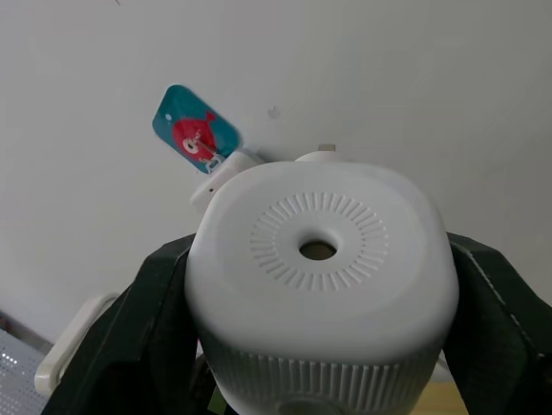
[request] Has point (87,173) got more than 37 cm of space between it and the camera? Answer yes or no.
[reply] yes
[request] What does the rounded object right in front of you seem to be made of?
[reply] It seems to be made of smooth, hard plastic.
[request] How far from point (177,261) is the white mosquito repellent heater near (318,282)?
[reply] approximately 3 cm
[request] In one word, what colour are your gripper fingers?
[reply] Black
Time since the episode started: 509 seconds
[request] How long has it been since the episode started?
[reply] 509 seconds
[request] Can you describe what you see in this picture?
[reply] I see a rounded white device with a hole in its top held between dark gripper fingers, with a teal and red hook stuck to a pale surface behind it.
